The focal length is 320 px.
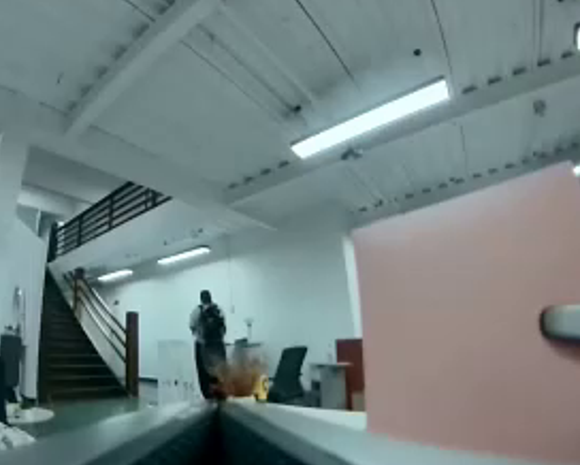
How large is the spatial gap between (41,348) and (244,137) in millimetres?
3450

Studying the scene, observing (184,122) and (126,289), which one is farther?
(126,289)

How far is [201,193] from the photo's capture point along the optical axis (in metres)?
3.359

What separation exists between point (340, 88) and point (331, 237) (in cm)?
216.3

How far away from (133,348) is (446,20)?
4.852 metres

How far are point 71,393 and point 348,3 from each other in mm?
4897

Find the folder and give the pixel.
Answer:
[489,321]

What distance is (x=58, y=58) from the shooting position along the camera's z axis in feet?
5.312

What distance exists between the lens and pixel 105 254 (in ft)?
15.898

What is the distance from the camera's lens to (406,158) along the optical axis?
143.26 inches

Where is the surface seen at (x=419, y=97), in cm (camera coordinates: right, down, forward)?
(84.9, -85.6, 201.5)

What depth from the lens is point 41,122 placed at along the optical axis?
6.221 ft

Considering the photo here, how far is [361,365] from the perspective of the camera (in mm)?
3609

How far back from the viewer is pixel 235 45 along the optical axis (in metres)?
1.912

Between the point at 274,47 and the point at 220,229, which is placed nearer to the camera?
the point at 274,47

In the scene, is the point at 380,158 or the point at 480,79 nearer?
the point at 480,79

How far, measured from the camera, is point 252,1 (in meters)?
1.637

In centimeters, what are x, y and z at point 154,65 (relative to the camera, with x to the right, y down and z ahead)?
(-86.0, -115.2, 189.8)
